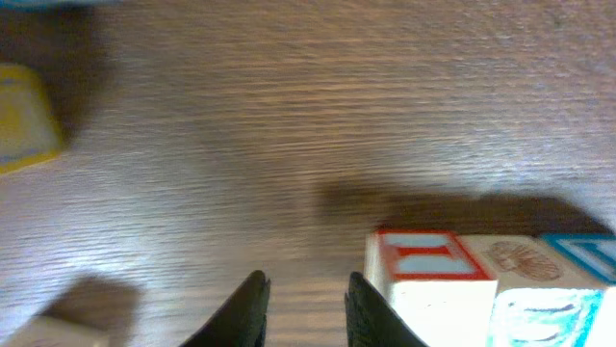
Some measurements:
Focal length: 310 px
What's the camera's distance to pixel [467, 104] (millimeters)?
The depth of pixel [467, 104] is 99 mm.
What's the depth to pixel [521, 123] (millimeters)?
Pixel [521, 123] lies at roughly 101 mm from the camera.
Quick one: depth of pixel [312, 186] (millimeters)?
From the viewpoint of this photo, pixel [312, 186] is 108 mm away.
Q: distance between pixel [142, 257] and pixel [467, 104] (millimeters)?
From pixel [142, 257] to pixel [467, 104] it is 127 mm.
How far away does pixel [569, 286] sit from the point where this was shot (millimeters)?
From the look of it, pixel [569, 286] is 90 mm from the camera.
What's the distance from my viewpoint to pixel [142, 257] (millimeters)?
The distance from the camera to pixel [142, 257] is 118 mm.
How far does pixel [488, 83] lie from the point of view of this shot (millimeters)?
Relative to the camera, pixel [488, 83] sits at a depth of 97 mm.
How far would I have to move to get from pixel [601, 88] to pixel [569, 286] in a straight line (millimeters)?
The Euclidean distance from pixel [601, 88] to pixel [569, 286] measures 62 mm.
